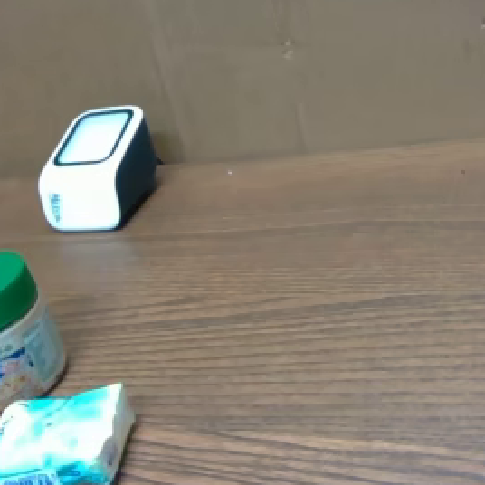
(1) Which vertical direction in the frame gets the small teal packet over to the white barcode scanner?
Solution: up
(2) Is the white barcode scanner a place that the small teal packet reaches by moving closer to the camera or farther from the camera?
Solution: farther
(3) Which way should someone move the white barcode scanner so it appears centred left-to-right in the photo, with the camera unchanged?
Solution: right
